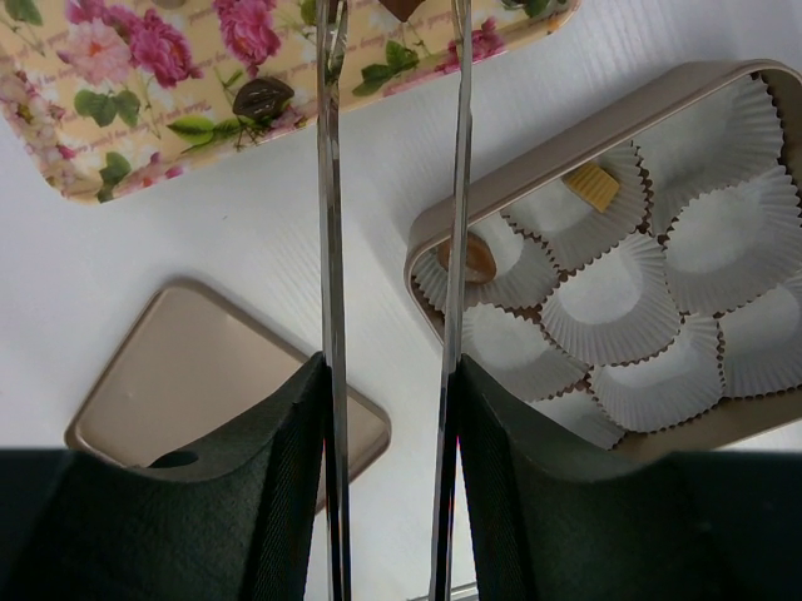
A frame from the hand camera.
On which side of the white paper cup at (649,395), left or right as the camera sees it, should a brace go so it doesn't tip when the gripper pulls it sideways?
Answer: left
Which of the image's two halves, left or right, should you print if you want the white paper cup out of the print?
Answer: left
